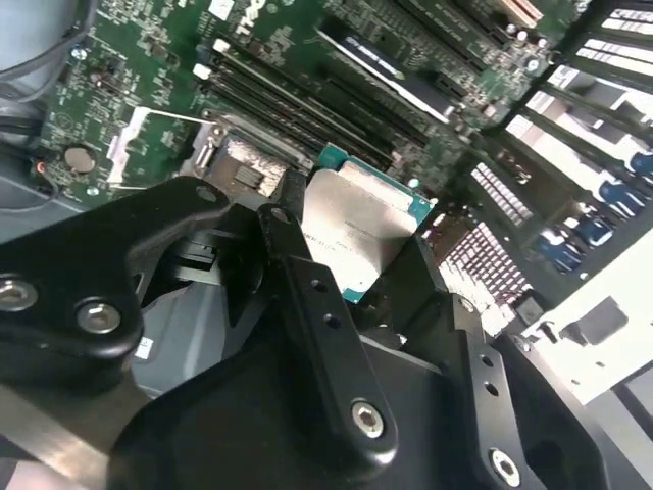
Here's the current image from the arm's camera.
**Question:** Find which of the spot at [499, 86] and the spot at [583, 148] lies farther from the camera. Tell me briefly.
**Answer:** The spot at [499, 86] is the farther one.

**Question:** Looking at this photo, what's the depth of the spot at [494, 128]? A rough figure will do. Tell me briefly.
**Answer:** About 309mm.

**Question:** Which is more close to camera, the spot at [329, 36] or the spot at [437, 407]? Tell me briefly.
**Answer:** The nearer one is the spot at [437, 407].

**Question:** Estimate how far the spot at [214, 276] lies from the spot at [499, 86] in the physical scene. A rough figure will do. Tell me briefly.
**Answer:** I get 273mm.

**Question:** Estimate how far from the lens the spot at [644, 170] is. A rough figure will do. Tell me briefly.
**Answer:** 204mm, roughly.

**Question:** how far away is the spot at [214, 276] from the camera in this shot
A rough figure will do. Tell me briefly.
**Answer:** Maybe 106mm.

